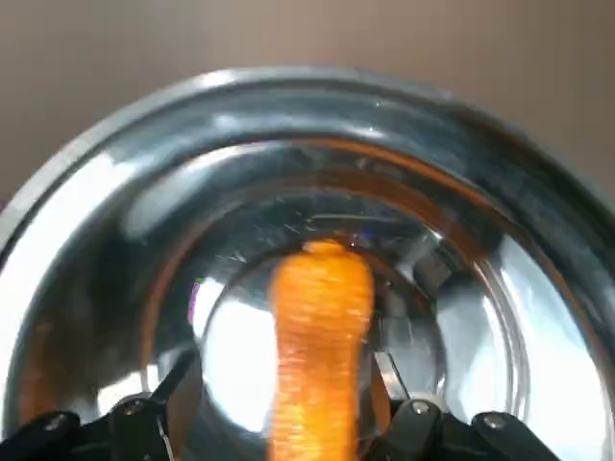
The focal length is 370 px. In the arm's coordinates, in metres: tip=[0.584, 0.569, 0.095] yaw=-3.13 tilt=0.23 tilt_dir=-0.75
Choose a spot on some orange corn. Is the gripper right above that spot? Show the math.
Orange corn: pixel (322, 327)
Where the gripper would land: (294, 354)
Gap right in the picture ≈ 0.013 m
Gap up in the picture ≈ 0.012 m
Picture right, in the arm's axes = (cos(yaw), sin(yaw)) = (cos(-3.13), sin(-3.13)) = (-1.000, -0.012)
Picture up, in the arm's axes = (-sin(yaw), cos(yaw)) = (0.012, -1.000)
Move = gap right × picture right + gap up × picture up = 0.013 × (-1.000, -0.012) + 0.012 × (0.012, -1.000) = (-0.013, -0.012) m
Goal = tip + move = (0.584, 0.569) + (-0.013, -0.012) = (0.571, 0.557) m
Length of the move = √((-0.013)² + (-0.012)²) = 0.018 m
Lined up (within 0.02 m)? 0.018 < 0.02, so yes
